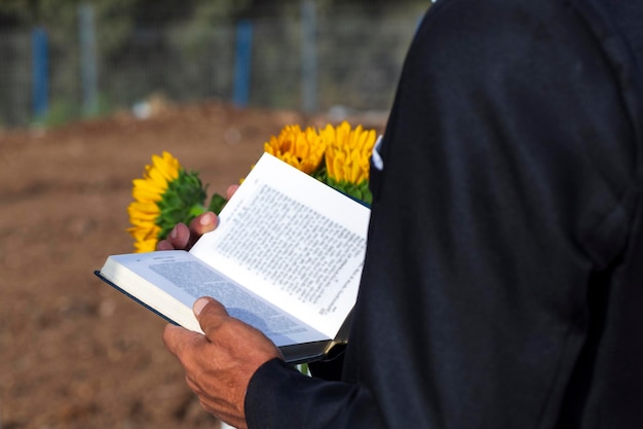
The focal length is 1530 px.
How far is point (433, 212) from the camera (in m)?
1.039
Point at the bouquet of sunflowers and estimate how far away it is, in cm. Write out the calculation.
Position in the image: (290, 146)
Edge pixels: (127, 210), (374, 142)
Apparent span = √((374 - 127)² + (210 - 142)²) = 256 px
Real span ≈ 25.4 cm
Distance from the camera = focal length · real span / apparent span = 1530 · 25.4 / 256 = 151.8 cm
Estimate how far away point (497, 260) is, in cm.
102.5
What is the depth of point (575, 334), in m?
1.028
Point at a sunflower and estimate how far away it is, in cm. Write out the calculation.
Position in the image: (164, 201)
Edge pixels: (135, 249), (189, 172)
Apparent span = √((189 - 135)² + (249 - 172)²) = 94 px
Real span ≈ 9.8 cm
Distance from the camera = focal length · real span / apparent span = 1530 · 9.8 / 94 = 159.5 cm
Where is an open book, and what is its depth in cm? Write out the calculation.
Position in the image: (264, 262)
Edge pixels: (106, 281), (365, 248)
Apparent span = √((365 - 106)² + (281 - 248)²) = 261 px
Real span ≈ 22.5 cm
Distance from the camera = focal length · real span / apparent span = 1530 · 22.5 / 261 = 131.9 cm
